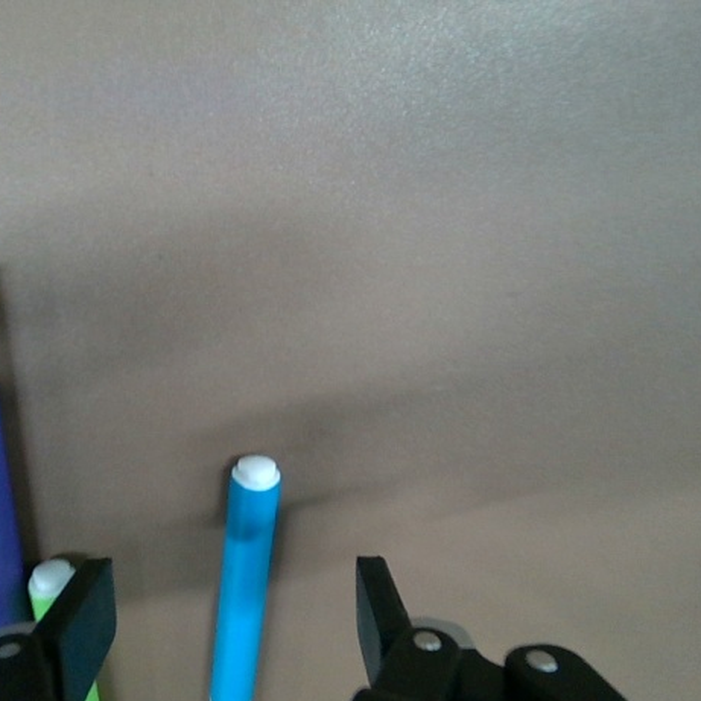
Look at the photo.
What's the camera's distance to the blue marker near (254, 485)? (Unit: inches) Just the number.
7.2

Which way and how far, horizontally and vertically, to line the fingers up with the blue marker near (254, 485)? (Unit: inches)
0.2 right, 0.8 up

